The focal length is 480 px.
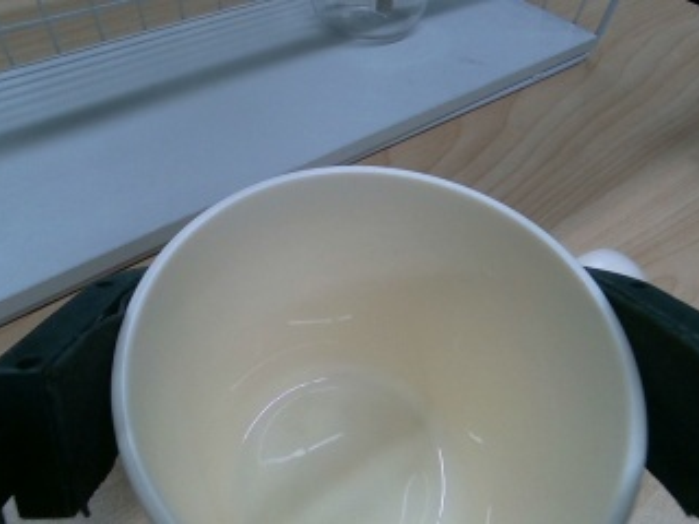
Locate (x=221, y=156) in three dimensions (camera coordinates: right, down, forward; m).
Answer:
(-0.059, -0.048, 0.213)

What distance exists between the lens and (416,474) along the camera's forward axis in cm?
11.4

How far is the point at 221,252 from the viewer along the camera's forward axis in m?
0.090

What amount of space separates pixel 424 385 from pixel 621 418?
52 millimetres

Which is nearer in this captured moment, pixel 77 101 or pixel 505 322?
pixel 505 322

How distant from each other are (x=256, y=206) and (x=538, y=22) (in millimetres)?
306

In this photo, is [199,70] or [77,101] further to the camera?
[199,70]

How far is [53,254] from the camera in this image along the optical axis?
0.562 feet

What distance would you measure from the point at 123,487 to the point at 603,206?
9.25 inches

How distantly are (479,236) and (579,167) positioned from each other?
0.190 m

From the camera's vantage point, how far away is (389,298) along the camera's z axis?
111 millimetres

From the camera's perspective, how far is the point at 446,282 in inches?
4.05

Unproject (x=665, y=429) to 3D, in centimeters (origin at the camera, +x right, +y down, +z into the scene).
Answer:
(4.7, 2.5, 7.4)

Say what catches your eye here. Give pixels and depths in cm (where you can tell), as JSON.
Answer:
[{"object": "mug", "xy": [374, 361], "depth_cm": 12.4}, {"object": "handle", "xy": [610, 263]}]

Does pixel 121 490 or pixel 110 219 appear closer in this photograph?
pixel 121 490

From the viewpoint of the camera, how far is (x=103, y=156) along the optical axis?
0.206 meters

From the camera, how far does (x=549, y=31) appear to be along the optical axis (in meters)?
0.314

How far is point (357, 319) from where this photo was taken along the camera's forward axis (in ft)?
0.381
